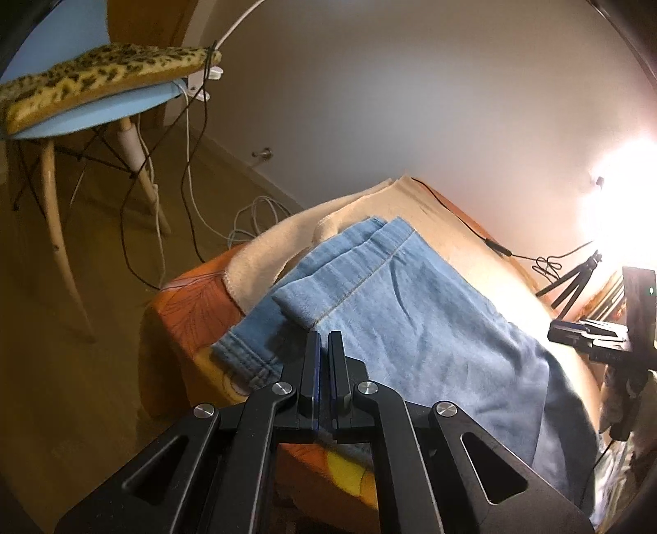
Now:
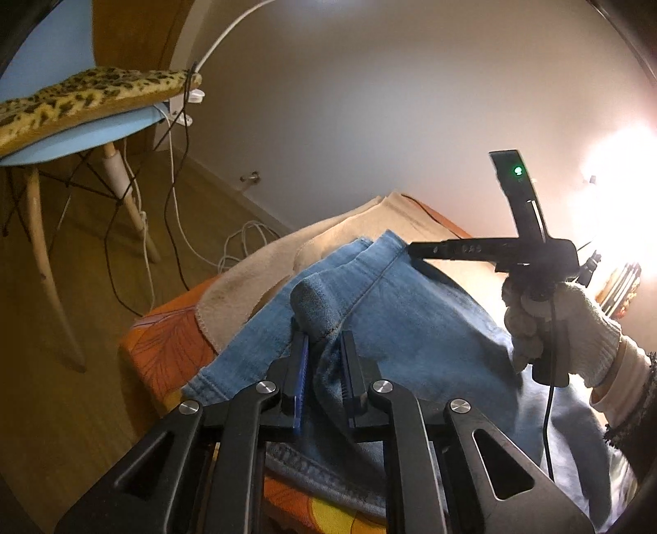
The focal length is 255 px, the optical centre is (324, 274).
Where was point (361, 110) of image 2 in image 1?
[376, 93]
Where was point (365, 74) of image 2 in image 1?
[381, 59]
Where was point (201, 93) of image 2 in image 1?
[220, 71]
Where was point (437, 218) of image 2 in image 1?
[445, 203]
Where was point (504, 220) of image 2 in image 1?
[511, 212]
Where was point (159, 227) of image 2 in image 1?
[170, 200]
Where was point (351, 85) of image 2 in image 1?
[367, 68]
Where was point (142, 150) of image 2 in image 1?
[153, 126]
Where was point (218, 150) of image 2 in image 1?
[230, 126]
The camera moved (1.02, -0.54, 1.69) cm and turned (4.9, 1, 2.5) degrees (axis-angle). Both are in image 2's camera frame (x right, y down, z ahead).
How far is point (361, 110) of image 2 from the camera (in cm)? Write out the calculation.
In image 1: (376, 93)
Lens distortion: too large to triangulate
Depth by eye ≈ 57.0 cm
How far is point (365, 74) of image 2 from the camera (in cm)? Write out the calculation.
In image 1: (381, 59)
Lens distortion: too large to triangulate
Depth by eye ≈ 51.5 cm
